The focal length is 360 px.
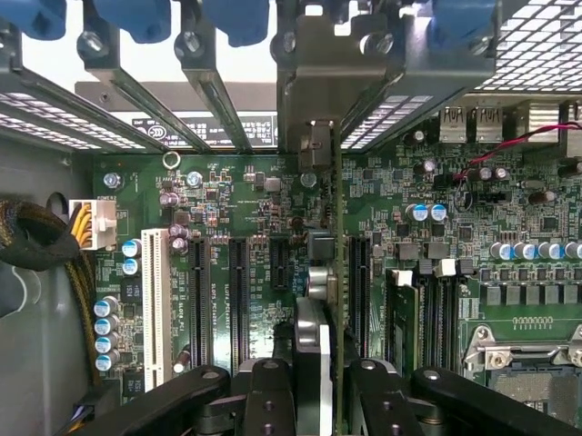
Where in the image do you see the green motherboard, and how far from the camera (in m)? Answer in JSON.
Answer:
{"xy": [254, 196], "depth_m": 0.184}

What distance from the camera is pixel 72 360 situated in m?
0.171

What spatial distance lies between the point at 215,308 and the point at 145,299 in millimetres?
34

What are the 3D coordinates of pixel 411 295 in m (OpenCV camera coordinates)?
(0.055, 0.033, 0.161)

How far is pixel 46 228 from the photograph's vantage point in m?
0.143

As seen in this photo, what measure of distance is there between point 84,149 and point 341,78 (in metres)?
0.138

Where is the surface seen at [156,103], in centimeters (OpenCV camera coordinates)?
(-3.8, -3.4, 10.1)

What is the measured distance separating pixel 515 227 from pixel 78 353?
0.233 metres

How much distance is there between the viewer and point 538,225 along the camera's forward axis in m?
0.189

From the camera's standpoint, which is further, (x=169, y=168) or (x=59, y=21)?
(x=169, y=168)

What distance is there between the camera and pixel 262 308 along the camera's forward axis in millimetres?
185

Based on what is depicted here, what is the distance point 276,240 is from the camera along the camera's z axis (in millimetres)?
180

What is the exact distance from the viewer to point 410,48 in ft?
0.247

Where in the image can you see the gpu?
[338,273]

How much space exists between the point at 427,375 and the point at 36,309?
15.5 cm

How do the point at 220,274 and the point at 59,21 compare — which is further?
the point at 220,274

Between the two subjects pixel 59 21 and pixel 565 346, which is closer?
pixel 59 21

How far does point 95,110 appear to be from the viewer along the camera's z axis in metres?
0.107

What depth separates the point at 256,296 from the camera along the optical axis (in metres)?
0.185
